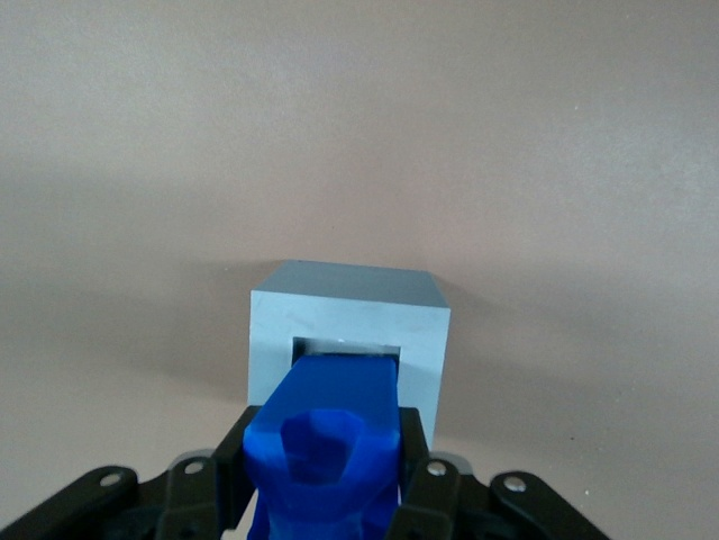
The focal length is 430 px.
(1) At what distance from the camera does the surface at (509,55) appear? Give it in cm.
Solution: about 24.5 cm
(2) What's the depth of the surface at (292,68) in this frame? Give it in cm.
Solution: about 24.6 cm
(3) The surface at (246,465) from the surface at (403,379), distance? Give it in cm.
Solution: about 9.6 cm
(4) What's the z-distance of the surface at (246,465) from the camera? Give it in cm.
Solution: about 12.0 cm
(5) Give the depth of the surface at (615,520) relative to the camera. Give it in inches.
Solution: about 12.0 in
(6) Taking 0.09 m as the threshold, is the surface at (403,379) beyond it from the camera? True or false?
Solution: true
